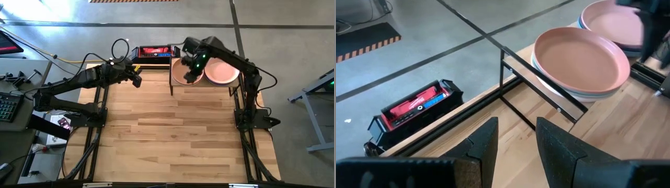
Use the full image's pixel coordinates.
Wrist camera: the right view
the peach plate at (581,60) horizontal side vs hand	right
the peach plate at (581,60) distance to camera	35.8 cm
